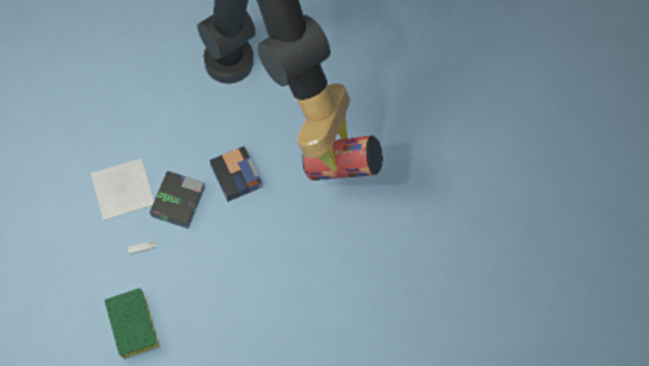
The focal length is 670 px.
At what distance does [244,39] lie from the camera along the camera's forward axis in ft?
4.084

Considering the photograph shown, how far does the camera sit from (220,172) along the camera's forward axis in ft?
4.027

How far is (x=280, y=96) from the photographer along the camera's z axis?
52.44 inches

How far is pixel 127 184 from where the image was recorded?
1.226 metres

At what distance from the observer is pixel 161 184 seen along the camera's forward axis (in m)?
1.206

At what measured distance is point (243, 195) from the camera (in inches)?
48.81

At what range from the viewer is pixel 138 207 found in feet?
3.970
